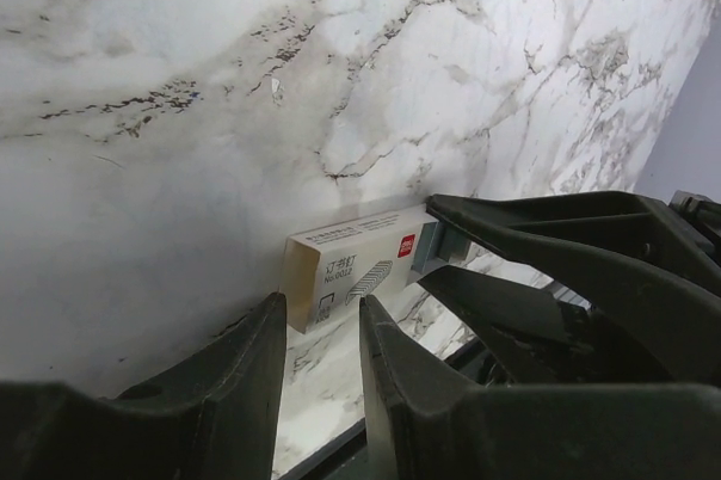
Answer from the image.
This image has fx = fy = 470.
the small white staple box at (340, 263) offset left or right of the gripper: right by 0.006 metres
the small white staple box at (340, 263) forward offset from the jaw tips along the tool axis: 0.008 metres
